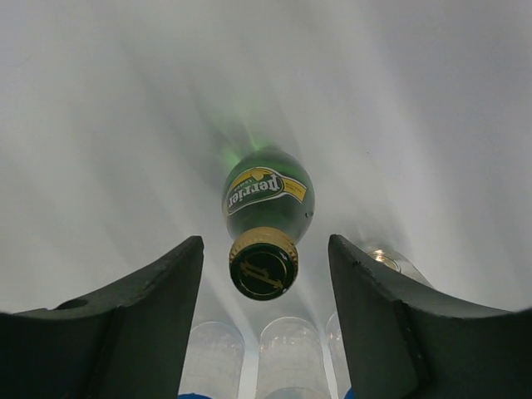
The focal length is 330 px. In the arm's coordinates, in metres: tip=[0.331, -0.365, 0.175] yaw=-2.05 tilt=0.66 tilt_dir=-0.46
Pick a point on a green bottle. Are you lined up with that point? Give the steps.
Green bottle: at (268, 191)
Where the gripper would land if lowered straight down: (264, 240)
Gap right in the picture ≈ 0.001 m
Gap up in the picture ≈ 0.016 m
Picture right, in the arm's axes = (cos(yaw), sin(yaw)) = (cos(-2.05), sin(-2.05)) = (-0.461, -0.887)
Picture up, in the arm's axes = (-sin(yaw), cos(yaw)) = (0.887, -0.461)
Move = gap right * picture right + gap up * picture up = 0.001 * (-0.461, -0.887) + 0.016 * (0.887, -0.461) = (0.014, -0.008) m
Target = tip + move = (0.331, -0.365) + (0.014, -0.008) = (0.345, -0.373) m
Distance to move = sqrt(0.014^2 + (-0.008)^2) = 0.016 m
Lined up (within 0.02 m)? 0.016 < 0.02, so yes
